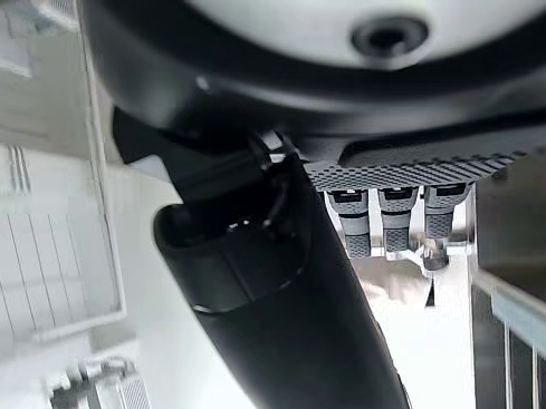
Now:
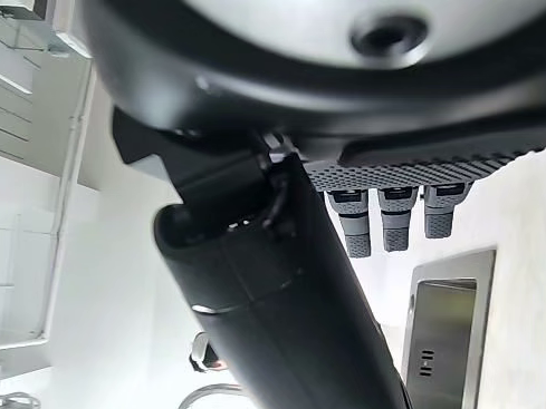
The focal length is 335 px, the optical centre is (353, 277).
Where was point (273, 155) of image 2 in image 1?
on the gripper
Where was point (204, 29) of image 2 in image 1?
on the gripper
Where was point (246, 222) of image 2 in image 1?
on the gripper
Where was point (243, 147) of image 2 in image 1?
on the gripper
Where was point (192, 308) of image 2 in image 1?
on the gripper
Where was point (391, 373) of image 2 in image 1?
on the gripper
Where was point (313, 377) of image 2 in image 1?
on the gripper
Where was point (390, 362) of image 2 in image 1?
on the gripper
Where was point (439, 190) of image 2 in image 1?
on the gripper
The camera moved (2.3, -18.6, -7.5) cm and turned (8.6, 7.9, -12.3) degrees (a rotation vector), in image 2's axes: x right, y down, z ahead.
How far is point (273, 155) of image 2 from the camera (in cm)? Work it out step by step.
Same point in image 1: it moves with the camera, so can't triangulate
Depth by eye ≈ 5.9 cm
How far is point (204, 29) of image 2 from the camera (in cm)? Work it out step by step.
Same point in image 1: it moves with the camera, so can't triangulate
Depth by eye ≈ 3.9 cm
